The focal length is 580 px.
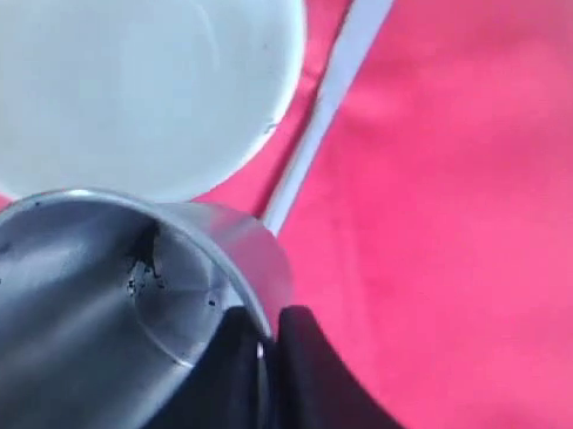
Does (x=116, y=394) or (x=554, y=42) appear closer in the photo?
(x=116, y=394)

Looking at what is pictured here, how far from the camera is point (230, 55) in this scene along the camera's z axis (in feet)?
0.734

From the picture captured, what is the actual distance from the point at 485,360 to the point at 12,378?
0.200 metres

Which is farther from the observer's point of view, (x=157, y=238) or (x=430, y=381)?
(x=430, y=381)

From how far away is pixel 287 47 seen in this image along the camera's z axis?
7.76 inches

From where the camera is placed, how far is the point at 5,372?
0.403 feet

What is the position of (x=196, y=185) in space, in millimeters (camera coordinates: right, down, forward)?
(-29, -9, 188)

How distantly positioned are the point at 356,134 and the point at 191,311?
0.401 feet

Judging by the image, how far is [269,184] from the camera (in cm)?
24.4

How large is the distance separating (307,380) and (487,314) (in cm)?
19.4

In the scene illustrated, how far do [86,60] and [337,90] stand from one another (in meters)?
0.106

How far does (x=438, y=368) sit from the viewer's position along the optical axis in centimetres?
25.4

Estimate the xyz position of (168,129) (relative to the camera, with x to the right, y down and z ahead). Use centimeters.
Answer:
(-4.7, -3.4, 22.8)

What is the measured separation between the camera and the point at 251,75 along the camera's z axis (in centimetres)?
21.1

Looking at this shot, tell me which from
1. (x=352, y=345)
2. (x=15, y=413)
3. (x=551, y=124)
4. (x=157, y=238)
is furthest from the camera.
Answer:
(x=551, y=124)

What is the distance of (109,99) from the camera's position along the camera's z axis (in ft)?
0.739

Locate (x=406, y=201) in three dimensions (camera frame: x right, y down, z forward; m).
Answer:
(0.053, -0.006, 0.257)

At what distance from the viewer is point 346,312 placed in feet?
0.811

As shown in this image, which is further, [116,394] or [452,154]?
[452,154]

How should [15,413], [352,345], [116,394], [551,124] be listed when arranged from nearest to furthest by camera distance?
1. [15,413]
2. [116,394]
3. [352,345]
4. [551,124]

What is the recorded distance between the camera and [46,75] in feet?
0.718

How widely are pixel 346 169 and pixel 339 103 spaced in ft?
0.095

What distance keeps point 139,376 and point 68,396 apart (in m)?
0.022
